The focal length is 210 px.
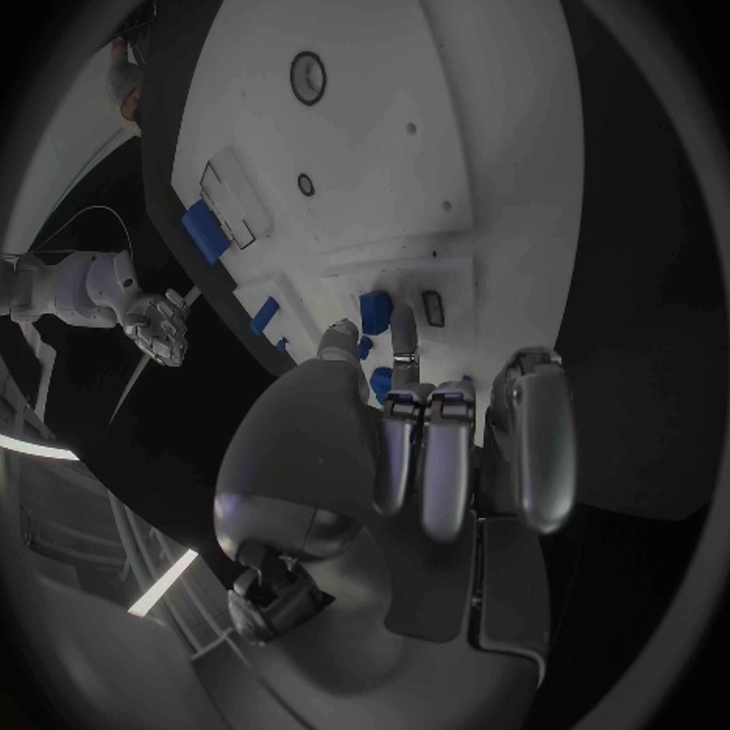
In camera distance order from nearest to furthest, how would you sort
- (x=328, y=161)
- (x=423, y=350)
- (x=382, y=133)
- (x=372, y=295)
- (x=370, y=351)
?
1. (x=382, y=133)
2. (x=328, y=161)
3. (x=372, y=295)
4. (x=423, y=350)
5. (x=370, y=351)

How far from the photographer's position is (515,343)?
11.6cm

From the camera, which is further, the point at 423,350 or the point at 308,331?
the point at 308,331

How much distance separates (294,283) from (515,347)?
20.3 centimetres

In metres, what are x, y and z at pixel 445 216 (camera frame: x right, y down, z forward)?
(0.037, -0.055, 0.084)

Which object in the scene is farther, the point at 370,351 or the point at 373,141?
the point at 370,351

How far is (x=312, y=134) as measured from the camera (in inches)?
3.28

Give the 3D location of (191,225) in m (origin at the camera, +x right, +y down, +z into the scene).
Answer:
(-0.192, -0.123, 0.167)

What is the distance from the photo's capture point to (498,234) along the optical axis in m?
0.082

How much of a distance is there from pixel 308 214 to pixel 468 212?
0.324 ft

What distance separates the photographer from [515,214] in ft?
0.233

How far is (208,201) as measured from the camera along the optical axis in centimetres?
15.6

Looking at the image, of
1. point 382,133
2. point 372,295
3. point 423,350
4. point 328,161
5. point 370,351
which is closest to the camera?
point 382,133

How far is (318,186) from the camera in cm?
10.5

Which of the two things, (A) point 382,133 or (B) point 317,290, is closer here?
(A) point 382,133

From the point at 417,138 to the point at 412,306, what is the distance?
0.083 meters

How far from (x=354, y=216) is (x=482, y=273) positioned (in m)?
0.075

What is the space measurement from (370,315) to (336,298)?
5.0 cm

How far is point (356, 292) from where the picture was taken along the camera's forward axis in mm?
155

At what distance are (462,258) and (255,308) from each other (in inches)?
11.00

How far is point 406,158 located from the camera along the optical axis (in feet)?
0.243

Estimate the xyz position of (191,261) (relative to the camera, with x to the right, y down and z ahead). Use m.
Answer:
(-0.396, -0.188, 0.364)

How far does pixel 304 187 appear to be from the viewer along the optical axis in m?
0.110
